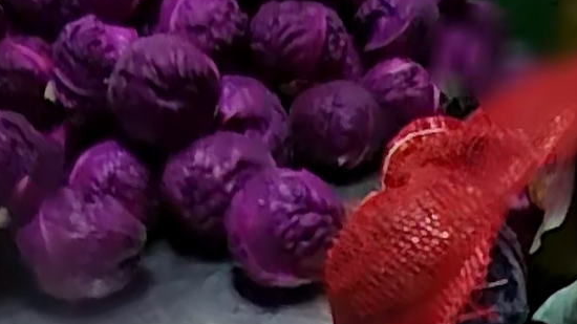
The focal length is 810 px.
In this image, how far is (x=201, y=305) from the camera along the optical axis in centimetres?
89.6

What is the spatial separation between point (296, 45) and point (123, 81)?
417 millimetres

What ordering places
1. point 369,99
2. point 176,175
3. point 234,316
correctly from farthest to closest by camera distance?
1. point 369,99
2. point 176,175
3. point 234,316

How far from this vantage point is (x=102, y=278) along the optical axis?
0.833m

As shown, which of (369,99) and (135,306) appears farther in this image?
(369,99)

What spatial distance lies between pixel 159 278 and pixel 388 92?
44.9cm

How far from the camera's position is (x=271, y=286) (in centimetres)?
82.6

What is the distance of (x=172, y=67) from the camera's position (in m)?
0.995

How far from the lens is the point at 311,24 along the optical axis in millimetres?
1343

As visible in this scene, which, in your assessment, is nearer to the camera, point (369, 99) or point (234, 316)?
point (234, 316)

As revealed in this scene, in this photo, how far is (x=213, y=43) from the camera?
1163mm

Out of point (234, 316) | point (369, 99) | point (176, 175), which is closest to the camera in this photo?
point (234, 316)

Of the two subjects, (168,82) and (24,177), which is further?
(168,82)

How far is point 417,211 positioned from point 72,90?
71.2cm

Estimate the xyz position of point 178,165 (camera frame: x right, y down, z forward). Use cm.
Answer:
(-12.7, 0.4, 95.2)

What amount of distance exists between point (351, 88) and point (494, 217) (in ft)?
2.211

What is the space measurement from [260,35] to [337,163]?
42.6cm

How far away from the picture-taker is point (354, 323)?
0.517m

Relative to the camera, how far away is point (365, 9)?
1420 mm

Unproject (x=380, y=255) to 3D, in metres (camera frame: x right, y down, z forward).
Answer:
(0.058, 0.059, 0.506)

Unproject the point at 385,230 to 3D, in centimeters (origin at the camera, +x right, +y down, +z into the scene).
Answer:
(6.1, 4.3, 51.2)

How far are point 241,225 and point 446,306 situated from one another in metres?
0.411

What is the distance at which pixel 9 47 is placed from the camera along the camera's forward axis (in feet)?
3.980
